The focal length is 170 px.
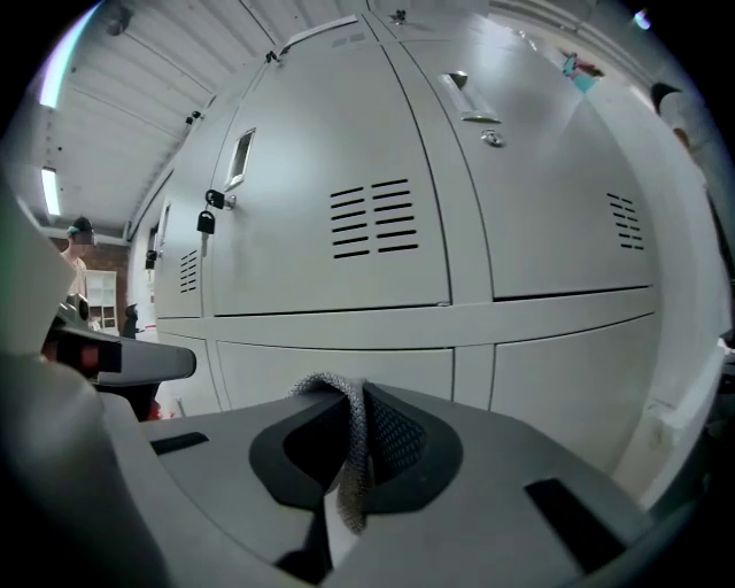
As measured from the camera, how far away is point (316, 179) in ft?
0.46

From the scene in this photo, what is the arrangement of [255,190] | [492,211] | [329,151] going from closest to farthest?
[492,211]
[329,151]
[255,190]

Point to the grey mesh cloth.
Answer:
(357, 446)

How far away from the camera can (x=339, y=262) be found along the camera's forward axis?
5.27 inches

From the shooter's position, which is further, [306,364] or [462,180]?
[306,364]

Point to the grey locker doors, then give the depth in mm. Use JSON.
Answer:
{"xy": [333, 148], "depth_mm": 136}

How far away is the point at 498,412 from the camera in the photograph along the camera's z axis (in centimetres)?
10.3

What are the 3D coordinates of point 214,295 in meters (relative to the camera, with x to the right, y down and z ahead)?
(-0.189, -0.002, 0.175)

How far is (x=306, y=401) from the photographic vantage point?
0.268 ft

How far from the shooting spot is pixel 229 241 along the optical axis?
168 millimetres

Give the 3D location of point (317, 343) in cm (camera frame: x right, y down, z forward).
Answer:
(-4.1, 3.9, 13.9)

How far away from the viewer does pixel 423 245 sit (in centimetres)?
11.9

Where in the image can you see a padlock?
(207, 221)

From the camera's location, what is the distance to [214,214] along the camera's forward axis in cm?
17.8

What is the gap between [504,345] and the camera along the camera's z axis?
0.10 m

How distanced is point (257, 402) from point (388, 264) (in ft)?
0.66

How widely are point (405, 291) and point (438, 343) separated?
4.4cm

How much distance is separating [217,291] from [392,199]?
218 mm

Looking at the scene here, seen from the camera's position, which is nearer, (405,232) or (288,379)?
(405,232)

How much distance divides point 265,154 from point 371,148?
135 mm
